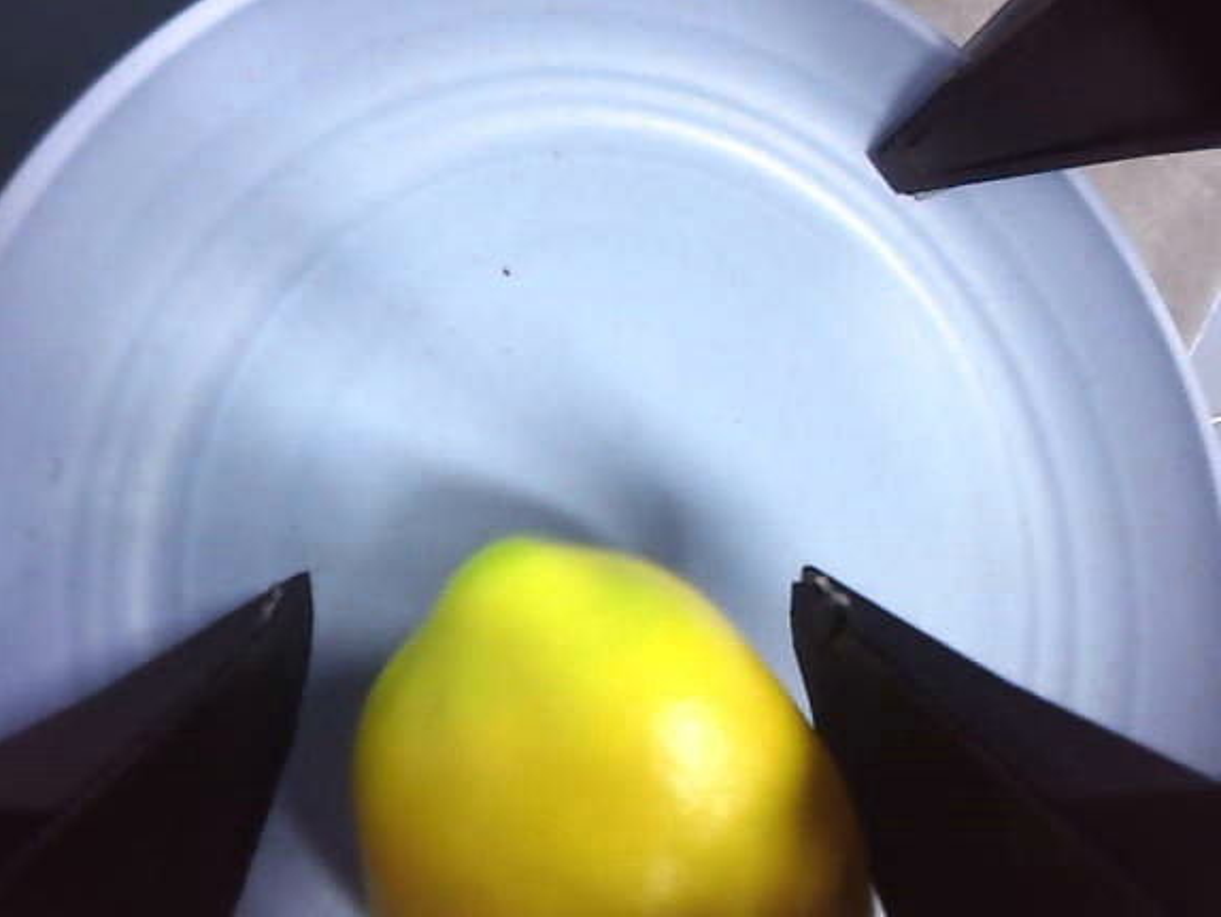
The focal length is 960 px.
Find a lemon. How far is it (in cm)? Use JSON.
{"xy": [603, 745], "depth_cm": 9.5}
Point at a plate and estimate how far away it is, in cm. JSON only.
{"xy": [562, 218], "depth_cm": 16.9}
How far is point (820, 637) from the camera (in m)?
0.121
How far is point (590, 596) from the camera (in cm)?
11.0
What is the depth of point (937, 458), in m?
0.181
